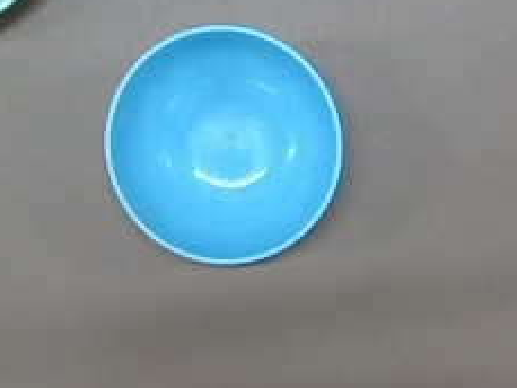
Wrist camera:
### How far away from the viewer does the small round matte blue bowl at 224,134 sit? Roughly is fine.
54 cm.

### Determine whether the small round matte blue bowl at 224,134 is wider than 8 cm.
Yes.

